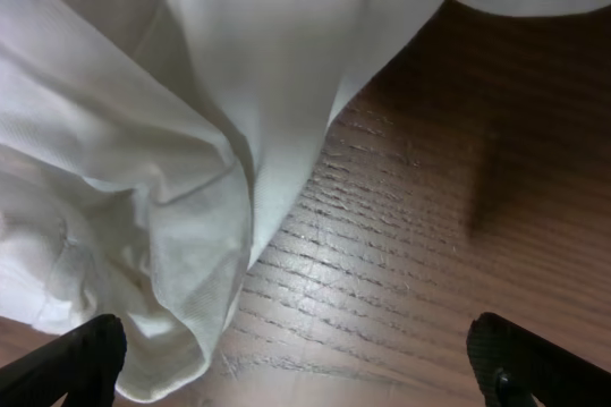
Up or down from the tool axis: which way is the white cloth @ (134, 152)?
up

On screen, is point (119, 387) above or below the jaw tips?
below

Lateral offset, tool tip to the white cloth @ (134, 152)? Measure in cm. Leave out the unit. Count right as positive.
-4

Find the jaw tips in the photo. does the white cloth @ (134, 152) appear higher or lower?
higher

